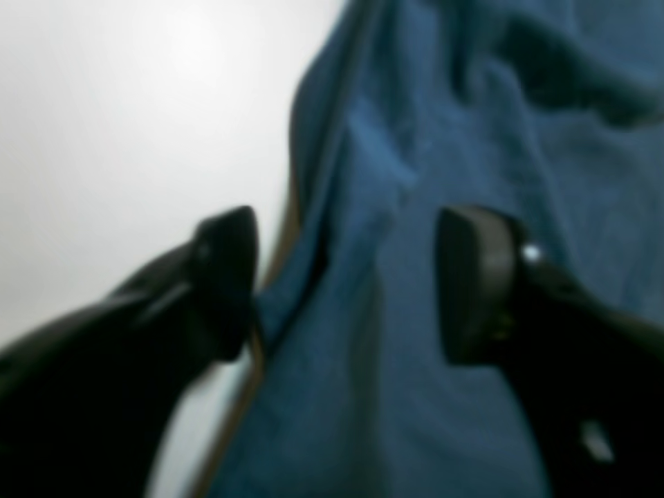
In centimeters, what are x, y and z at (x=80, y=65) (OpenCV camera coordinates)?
(-6.6, -4.8, 10.2)

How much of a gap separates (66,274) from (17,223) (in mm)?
16

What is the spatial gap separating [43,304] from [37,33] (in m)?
0.068

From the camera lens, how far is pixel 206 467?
0.407ft

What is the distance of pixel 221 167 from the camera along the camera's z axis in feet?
0.391

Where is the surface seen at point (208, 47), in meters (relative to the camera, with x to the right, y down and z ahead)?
(-0.037, -0.061, 0.117)

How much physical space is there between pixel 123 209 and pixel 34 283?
28 mm

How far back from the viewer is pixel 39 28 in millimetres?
98

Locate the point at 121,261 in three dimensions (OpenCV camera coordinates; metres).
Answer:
(-0.058, 0.004, 0.107)

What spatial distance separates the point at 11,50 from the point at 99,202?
0.040m

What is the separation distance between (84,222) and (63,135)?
0.075 ft

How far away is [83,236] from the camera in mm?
103

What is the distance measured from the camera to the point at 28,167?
97 millimetres

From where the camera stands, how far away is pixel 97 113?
0.341 ft

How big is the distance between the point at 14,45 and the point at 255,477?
0.142m

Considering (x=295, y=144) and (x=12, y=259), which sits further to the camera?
(x=295, y=144)

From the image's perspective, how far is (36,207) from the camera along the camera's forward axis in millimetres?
98

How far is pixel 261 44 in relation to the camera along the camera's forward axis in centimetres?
12.5

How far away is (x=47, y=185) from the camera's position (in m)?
0.099
